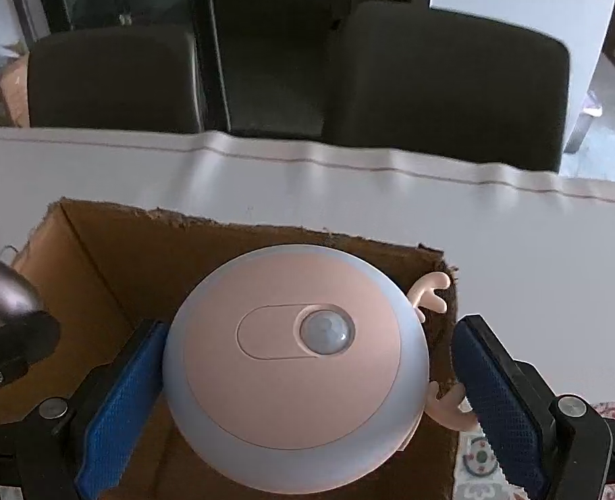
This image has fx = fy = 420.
I want to know how far the surface at (x=256, y=106) is from the camera. Use metres. ~1.817 metres
Which one's nearer, the surface at (x=274, y=354) or the surface at (x=125, y=118)? the surface at (x=274, y=354)
Give the depth of the surface at (x=322, y=19) relative to the camera. Use metres. ~2.475 metres
